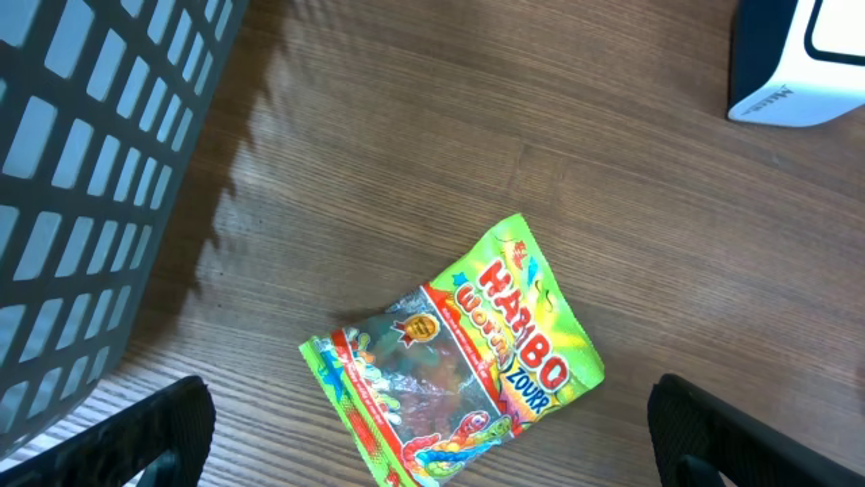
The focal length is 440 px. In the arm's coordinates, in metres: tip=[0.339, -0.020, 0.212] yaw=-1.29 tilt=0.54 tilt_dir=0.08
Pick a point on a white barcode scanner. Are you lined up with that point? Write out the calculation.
White barcode scanner: at (798, 61)
Where the gripper would land: (395, 316)
Error right in the image ≈ 0.271 m
Error up in the image ≈ 0.178 m
Image right, in the arm's axes = (cos(yaw), sin(yaw)) = (cos(-1.29), sin(-1.29)) = (0.277, -0.961)
Image up, in the arm's axes = (-sin(yaw), cos(yaw)) = (0.961, 0.277)
Move = error right * image right + error up * image up = 0.271 * (0.277, -0.961) + 0.178 * (0.961, 0.277) = (0.246, -0.211) m
Goal = tip + move = (0.339, -0.020) + (0.246, -0.211) = (0.585, -0.231) m
Length of the move = sqrt(0.246^2 + (-0.211)^2) = 0.324 m
Lined up (within 0.02 m)? 0.324 >= 0.02, so no
